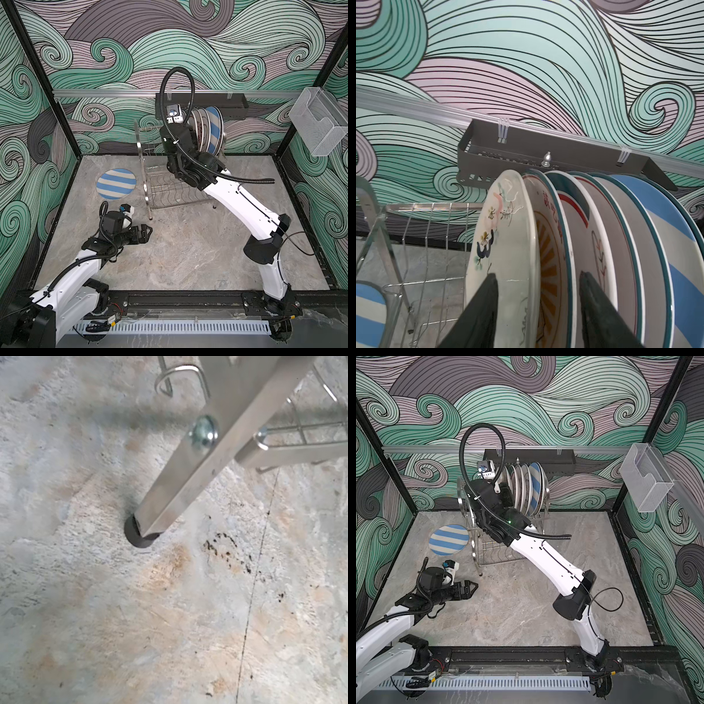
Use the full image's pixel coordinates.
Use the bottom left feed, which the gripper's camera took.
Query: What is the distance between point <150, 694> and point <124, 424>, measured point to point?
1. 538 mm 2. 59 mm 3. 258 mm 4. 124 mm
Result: 4.
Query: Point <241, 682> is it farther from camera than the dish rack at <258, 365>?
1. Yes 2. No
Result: 1.
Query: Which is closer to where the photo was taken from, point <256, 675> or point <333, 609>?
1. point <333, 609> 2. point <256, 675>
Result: 2.
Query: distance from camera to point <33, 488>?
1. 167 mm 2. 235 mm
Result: 1.
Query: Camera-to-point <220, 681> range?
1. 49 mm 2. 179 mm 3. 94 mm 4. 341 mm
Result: 2.
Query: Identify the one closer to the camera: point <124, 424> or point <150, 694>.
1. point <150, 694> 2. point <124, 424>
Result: 1.
